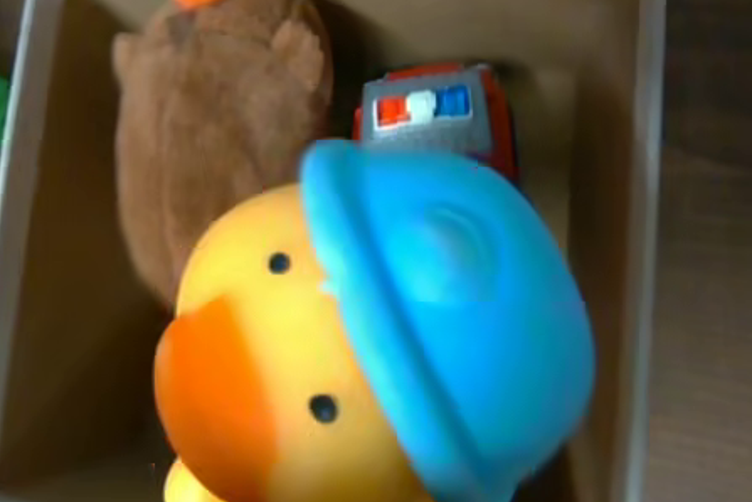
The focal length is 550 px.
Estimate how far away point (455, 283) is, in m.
0.08
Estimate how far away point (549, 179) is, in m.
0.22
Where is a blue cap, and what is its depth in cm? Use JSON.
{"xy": [453, 287], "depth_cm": 7.7}
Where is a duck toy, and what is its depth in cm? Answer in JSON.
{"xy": [374, 354], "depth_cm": 7.5}
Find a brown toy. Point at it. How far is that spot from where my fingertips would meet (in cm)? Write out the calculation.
Where the fingertips would meet: at (310, 479), depth ≈ 9.5 cm
Brown toy: at (224, 68), depth ≈ 15.8 cm
Forward = object depth - fingertip depth = 15.8 - 9.5 = 6.3 cm
Right of the fingertips ≈ -2.5 cm
Down from the fingertips ≈ -9.6 cm
Straight-line distance = sqrt(forward^2 + right^2 + down^2) = sqrt(6.3^2 + (-2.5)^2 + (-9.6)^2) = 11.8 cm
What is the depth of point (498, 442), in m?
0.08
